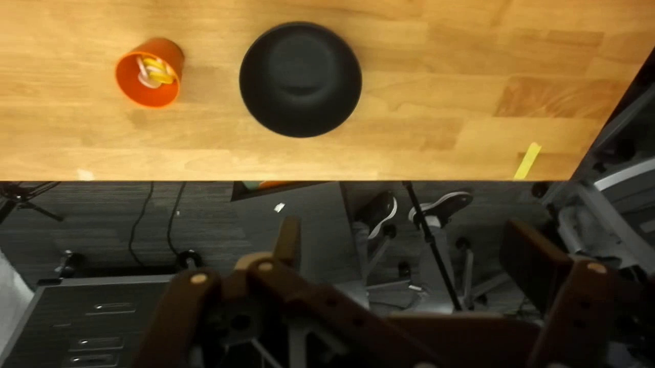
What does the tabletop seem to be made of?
Light-colored wood
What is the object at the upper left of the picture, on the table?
It is an orange cup with something yellow and white inside.
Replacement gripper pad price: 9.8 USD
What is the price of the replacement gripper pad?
The replacement gripper pad costs 9.8 USD.
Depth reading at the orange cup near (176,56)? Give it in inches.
Roughly 20.0 inches.
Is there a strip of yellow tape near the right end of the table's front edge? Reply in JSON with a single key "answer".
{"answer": "yes"}
